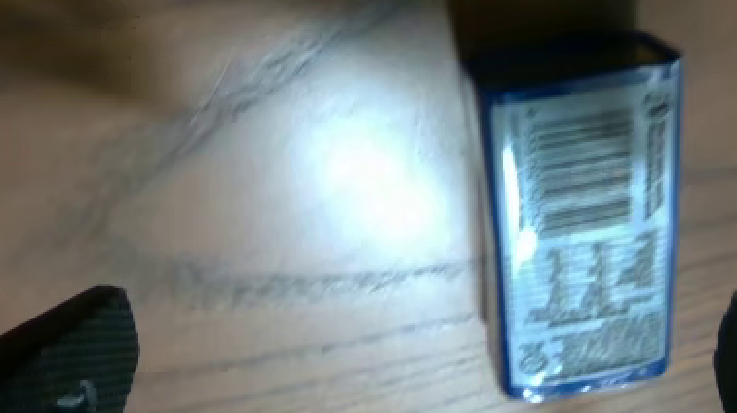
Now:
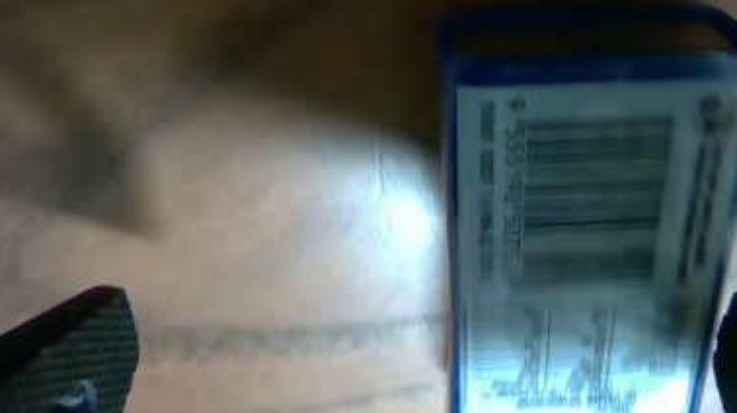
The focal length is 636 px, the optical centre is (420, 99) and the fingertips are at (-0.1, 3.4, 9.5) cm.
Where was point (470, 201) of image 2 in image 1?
[509, 180]
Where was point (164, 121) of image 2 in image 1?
[252, 104]
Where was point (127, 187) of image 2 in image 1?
[210, 159]
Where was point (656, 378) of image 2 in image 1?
[640, 289]
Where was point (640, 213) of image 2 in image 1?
[616, 175]
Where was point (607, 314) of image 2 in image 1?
[603, 249]
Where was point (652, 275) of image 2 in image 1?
[629, 217]
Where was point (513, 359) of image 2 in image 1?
[543, 290]
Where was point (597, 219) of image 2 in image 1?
[589, 182]
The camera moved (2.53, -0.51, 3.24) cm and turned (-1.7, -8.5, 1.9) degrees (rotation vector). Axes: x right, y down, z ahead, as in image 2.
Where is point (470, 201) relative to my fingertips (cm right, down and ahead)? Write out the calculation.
Match in image 1: (509, 180)
Lens distortion: small
Without the rotation = (509, 180) rotated by (1.7, 8.5, -1.9) degrees = (610, 159)
Shift in x = 610 - 470 = 140 px
Pixels from centre = 610 - 420 = 190 px
Depth = (focal length * move right - pixels from centre * move ahead) / shift = (636 * 2.53 - 190 * 3.24) / 140 = (1609.08 - 615.6) / 140 = 993.48 / 140 = 7.1 cm
Right of the camera = (x - centre x) * depth / focal length = (470 - 420) * 7.1 / 636 = 0.6 cm
Down from the camera = (y - centre y) * depth / focal length = (201 - 99) * 7.1 / 636 = 1.1 cm
From the fingertips = (right, down, depth) - fingertips = (0.6, 1.1, 7.1) - (-0.1, 3.4, 9.5) = (0.7, -2.3, -2.4) cm
Would the fingertips close on that exact spot? no
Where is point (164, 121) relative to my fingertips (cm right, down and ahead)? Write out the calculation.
Match in image 1: (252, 104)
Lens distortion: small
Without the rotation = (252, 104) rotated by (1.7, 8.5, -1.9) degrees = (350, 89)
Shift in x = 350 - 164 = 186 px
Pixels from centre = 350 - 420 = -70 px
Depth = (focal length * move right - pixels from centre * move ahead) / shift = (636 * 2.53 - (-70) * 3.24) / 186 = (1609.08 - (-226.8)) / 186 = 1835.88 / 186 = 9.9 cm
Right of the camera = (x - centre x) * depth / focal length = (164 - 420) * 9.9 / 636 = -4.0 cm
Down from the camera = (y - centre y) * depth / focal length = (121 - 99) * 9.9 / 636 = 0.3 cm
From the fingertips = (right, down, depth) - fingertips = (-4.0, 0.3, 9.9) - (-0.1, 3.4, 9.5) = (-3.9, -3.1, 0.4) cm
Would the fingertips close on that exact spot? no
